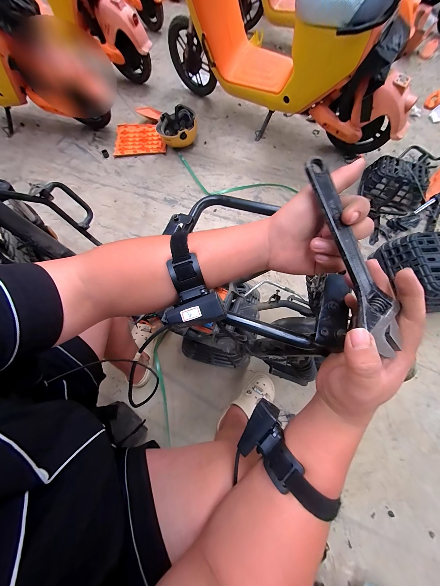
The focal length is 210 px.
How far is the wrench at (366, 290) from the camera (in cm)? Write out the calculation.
Opposite edges: (321, 159), (388, 358)
Real span parallel to the image plane ≈ 19.6 cm
Apparent span = √((388 − 321)² + (358 − 159)²) = 210 px
Depth = focal length × real span / apparent span = 210 × 19.6 / 210 = 19.6 cm
